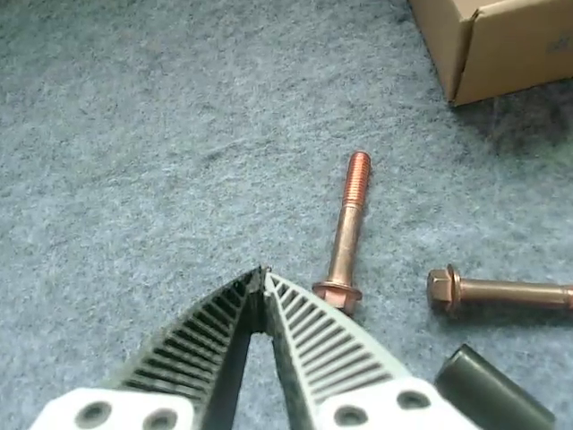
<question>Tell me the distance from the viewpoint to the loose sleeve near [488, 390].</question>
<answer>0.135 meters.</answer>
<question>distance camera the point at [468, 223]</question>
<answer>0.171 meters.</answer>
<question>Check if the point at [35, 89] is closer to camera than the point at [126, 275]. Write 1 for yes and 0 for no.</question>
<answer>0</answer>
